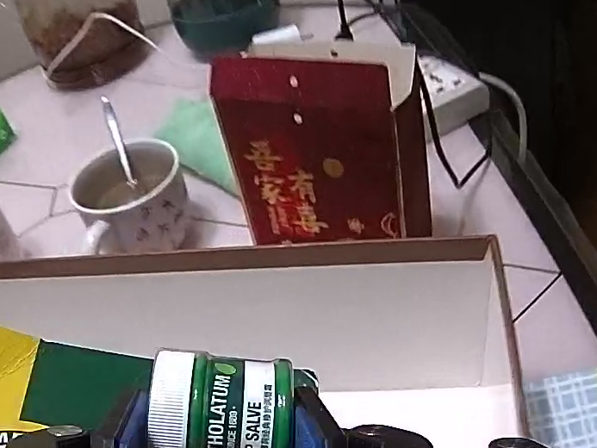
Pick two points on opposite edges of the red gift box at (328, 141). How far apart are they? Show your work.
Physical size ≈ 11.2 cm
Opposite edges: (227, 149), (423, 135)
Apparent size = √((423 - 227)² + (149 - 135)²) = 196 px
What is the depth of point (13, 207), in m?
0.61
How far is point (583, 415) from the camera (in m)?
0.30
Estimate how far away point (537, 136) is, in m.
1.00
